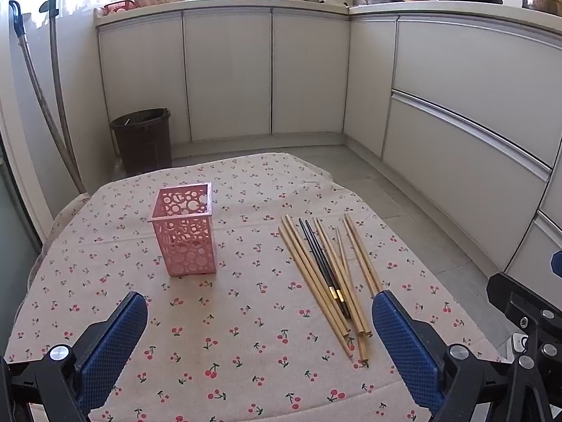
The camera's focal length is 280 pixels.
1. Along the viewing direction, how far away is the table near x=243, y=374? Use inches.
9.9
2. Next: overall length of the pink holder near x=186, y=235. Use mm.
123
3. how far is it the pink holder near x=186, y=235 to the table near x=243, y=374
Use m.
0.175
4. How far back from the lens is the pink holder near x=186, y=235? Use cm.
32.9
